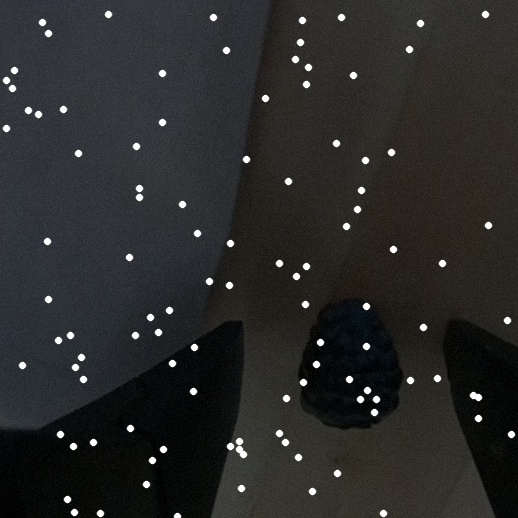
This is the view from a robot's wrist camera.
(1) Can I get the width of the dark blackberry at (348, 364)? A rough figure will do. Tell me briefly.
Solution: Edge to edge, the dark blackberry at (348, 364) spans 0.02 meters.
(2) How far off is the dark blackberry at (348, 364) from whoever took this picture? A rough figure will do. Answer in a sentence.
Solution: The distance from the camera to the dark blackberry at (348, 364) comes out to 0.10 meters.
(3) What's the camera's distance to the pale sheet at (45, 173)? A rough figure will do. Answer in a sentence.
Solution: As far as I can tell, the pale sheet at (45, 173) is 0.09 meters from the camera.
